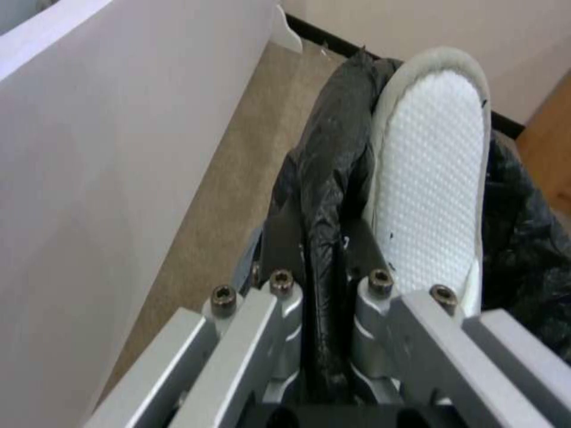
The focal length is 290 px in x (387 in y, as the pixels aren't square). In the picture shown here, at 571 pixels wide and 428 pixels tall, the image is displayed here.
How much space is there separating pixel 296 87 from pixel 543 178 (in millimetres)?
956

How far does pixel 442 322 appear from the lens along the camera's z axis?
0.234ft

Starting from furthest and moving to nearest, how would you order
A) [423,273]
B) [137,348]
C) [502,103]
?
[502,103] > [137,348] > [423,273]

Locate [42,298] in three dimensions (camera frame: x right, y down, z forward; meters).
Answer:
(-0.238, 0.065, 0.283)

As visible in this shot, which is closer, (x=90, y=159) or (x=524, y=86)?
(x=90, y=159)

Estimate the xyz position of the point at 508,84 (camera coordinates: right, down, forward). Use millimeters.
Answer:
(905, -382, 1173)

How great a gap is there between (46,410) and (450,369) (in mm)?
447

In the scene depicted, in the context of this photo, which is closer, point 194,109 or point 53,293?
point 53,293

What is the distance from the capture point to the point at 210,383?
0.063 metres

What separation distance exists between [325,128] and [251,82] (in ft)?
3.084

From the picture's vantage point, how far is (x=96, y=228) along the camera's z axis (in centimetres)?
34.1

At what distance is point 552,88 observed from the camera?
113.9cm

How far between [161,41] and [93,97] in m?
0.128

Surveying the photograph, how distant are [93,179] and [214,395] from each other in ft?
1.052

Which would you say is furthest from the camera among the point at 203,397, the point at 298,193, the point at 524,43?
the point at 524,43

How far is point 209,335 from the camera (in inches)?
3.28

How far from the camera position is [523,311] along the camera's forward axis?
0.656 ft

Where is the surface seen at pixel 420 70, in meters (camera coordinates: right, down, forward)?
(0.060, -0.046, 0.128)

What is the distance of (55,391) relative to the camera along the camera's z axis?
34.8 centimetres

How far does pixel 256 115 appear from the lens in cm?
92.5

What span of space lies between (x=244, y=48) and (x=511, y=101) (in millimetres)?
1130

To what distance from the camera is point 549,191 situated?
3.409ft

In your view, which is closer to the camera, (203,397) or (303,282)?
(203,397)
